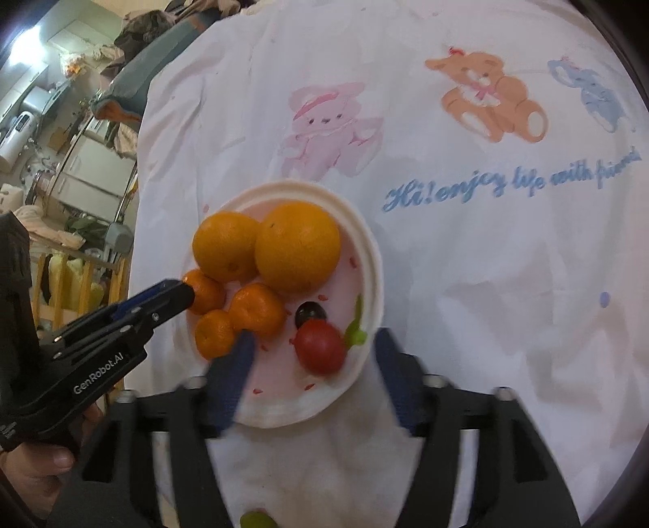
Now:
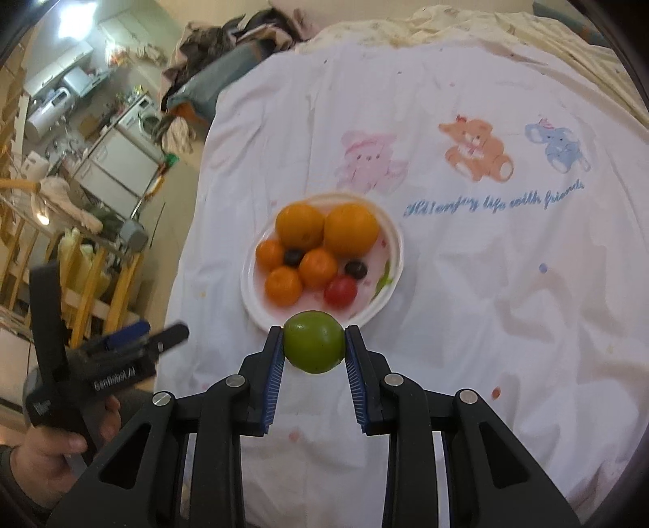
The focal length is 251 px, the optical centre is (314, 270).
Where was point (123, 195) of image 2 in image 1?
[104, 200]
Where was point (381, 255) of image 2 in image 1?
[349, 285]
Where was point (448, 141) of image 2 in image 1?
[442, 81]
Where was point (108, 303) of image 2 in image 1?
hidden
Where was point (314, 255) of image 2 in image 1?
[245, 296]
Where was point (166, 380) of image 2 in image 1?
hidden
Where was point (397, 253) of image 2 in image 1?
[374, 282]
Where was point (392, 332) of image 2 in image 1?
[368, 411]
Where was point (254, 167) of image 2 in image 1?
[187, 159]
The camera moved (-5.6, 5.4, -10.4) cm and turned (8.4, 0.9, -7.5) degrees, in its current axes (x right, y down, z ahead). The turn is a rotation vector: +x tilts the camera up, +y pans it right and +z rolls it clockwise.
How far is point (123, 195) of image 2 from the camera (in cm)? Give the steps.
Match in image 1: (104, 200)
Lens distortion: too large to triangulate
Depth by eye ~ 181.8 cm
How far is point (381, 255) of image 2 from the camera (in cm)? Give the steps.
Match in image 1: (349, 285)
Lens distortion: small
Corrected for the turn = (349, 285) rotated by (-8.4, -0.9, 7.5) degrees = (341, 327)
Shift in y = 327 - 255 = 72 px
Pixels from centre = 327 - 270 = 57 px
Depth = (focal length * move down - pixels from centre * move ahead) / shift = (251 * 5.4 - 57 * (-10.4)) / 72 = (1355.4 - (-592.8)) / 72 = 1948.2 / 72 = 27.1 cm
